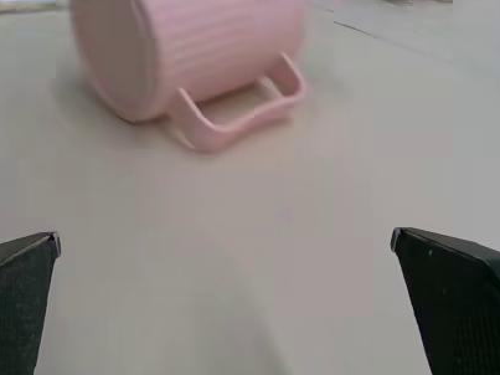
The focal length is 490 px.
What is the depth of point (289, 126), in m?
0.267
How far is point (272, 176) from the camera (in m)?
0.230
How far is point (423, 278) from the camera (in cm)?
9.2
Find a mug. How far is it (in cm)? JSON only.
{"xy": [184, 32], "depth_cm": 20.9}
